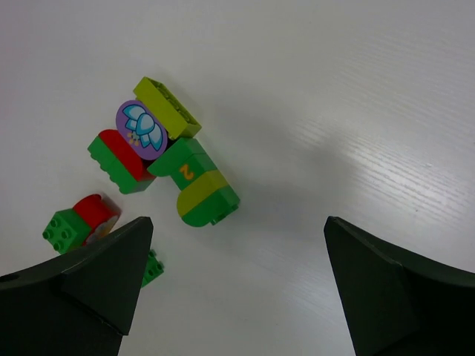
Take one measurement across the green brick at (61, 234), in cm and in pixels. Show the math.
Actual size ≈ 3.5 cm
Endpoints: (52, 244), (79, 217)
Size in the image = √((79 − 52)² + (244 − 217)²) = 38 px
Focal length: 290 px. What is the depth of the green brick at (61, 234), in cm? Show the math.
Depth = focal length × actual size / size in the image = 290 × 3.5 / 38 = 26.7 cm
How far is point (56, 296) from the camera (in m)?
0.073
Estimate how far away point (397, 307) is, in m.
0.082
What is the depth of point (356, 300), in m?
0.111
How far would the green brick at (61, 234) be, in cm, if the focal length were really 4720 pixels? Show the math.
Depth = focal length × actual size / size in the image = 4720 × 3.5 / 38 = 434.7 cm
